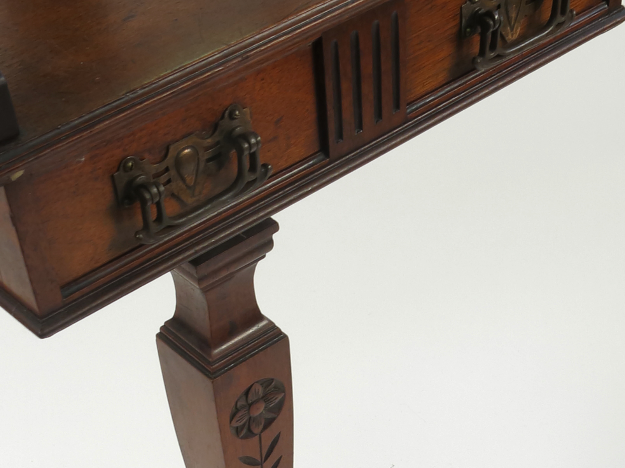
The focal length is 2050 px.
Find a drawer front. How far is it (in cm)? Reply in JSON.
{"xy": [88, 188], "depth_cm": 107.3}
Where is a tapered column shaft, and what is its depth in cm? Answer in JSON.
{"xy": [232, 405], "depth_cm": 124.9}
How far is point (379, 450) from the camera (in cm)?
181.1
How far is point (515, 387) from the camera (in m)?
1.85
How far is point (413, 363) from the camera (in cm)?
188.5
